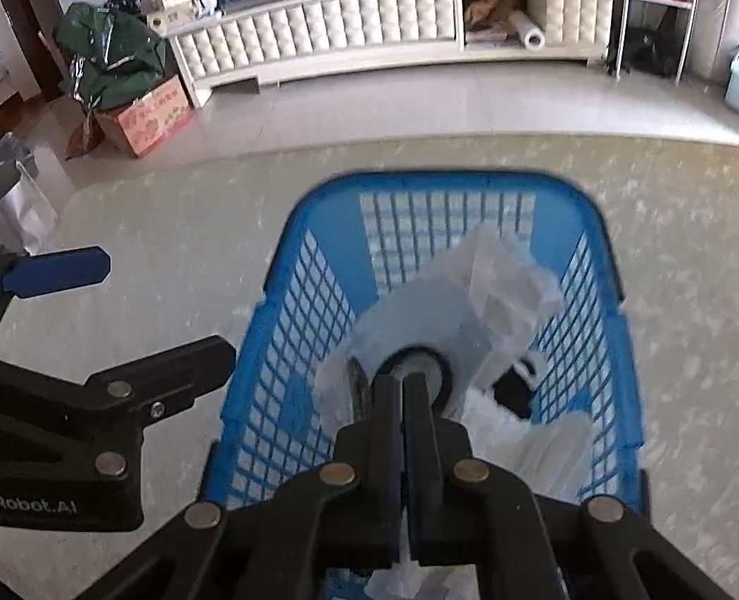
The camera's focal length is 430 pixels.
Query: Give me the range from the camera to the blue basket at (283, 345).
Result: approx. 20.1 cm
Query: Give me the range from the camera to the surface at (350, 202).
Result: approx. 25.0 cm
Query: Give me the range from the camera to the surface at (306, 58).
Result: approx. 137.8 cm
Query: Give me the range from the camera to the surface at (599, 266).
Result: approx. 18.3 cm
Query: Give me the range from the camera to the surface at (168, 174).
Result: approx. 52.3 cm
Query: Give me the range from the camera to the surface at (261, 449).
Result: approx. 17.6 cm
